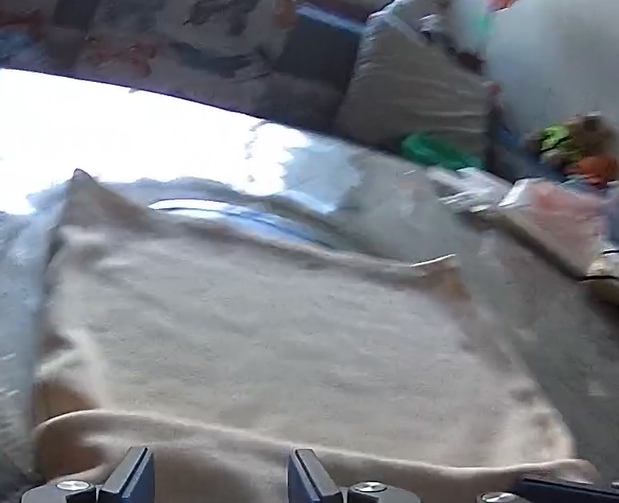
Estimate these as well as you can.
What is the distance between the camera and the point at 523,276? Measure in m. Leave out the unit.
0.549
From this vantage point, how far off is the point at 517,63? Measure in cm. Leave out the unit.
238.4
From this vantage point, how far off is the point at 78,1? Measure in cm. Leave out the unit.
158.8
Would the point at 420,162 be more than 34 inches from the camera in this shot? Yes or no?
yes
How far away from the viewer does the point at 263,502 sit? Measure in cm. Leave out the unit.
18.5
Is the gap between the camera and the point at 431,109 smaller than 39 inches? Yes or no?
no
